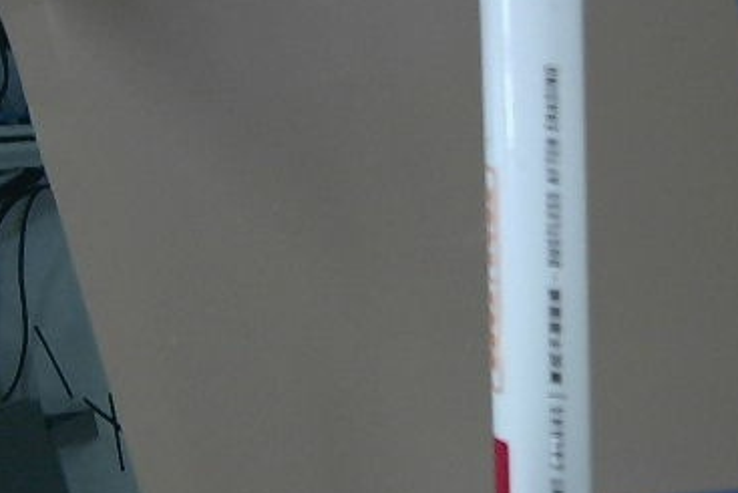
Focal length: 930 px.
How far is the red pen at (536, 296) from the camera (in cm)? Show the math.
True span ~ 1.3 cm
Endpoints: (490, 297), (588, 296)
Span in the image = sqrt((588 - 490)**2 + (297 - 296)**2) = 98 px
Distance = focal length * true span / span in the image = 930 * 1.3 / 98 = 12.3 cm
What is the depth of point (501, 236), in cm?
12.4
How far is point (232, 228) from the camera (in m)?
0.48
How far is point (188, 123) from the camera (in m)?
0.48
